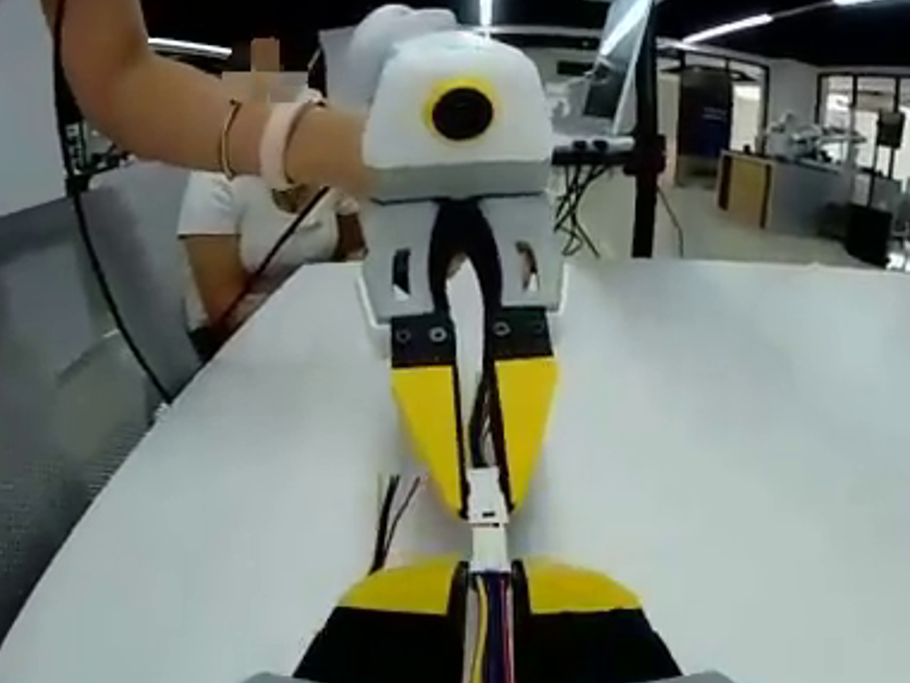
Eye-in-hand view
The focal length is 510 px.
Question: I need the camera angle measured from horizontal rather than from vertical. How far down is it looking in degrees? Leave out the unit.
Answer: 25

